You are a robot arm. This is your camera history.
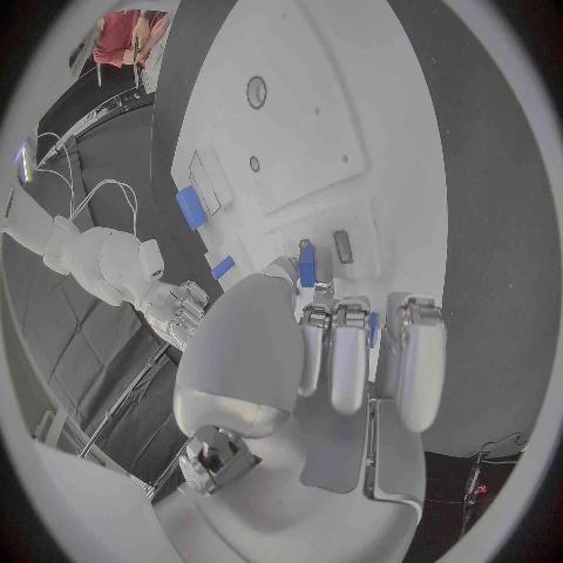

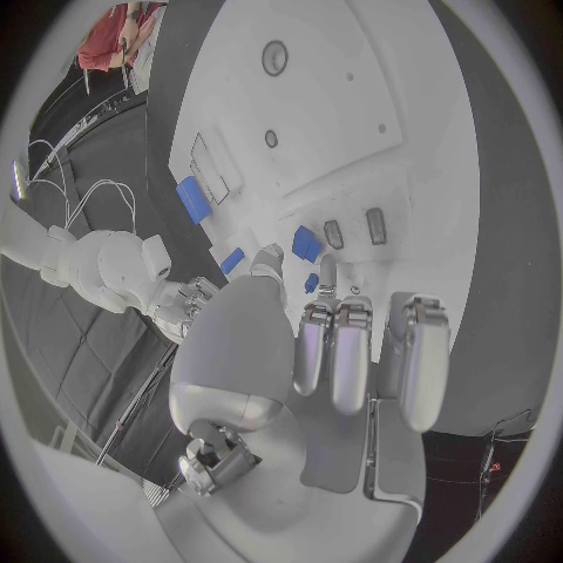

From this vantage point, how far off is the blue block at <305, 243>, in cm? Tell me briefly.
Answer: Depth: 14 cm.
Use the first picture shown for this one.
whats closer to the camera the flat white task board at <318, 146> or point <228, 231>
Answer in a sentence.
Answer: Pretty sure it's the flat white task board at <318, 146>.
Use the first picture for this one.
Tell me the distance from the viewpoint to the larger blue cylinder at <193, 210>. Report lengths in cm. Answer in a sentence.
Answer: It's roughly 24 cm from the lens.
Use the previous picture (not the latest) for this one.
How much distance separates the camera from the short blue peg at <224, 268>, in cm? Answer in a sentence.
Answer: That's 25 cm.
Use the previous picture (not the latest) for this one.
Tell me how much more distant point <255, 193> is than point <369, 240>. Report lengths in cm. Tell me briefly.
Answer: by 5 cm
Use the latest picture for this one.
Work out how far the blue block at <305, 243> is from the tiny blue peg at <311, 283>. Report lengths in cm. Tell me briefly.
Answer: Around 5 cm, point to point.
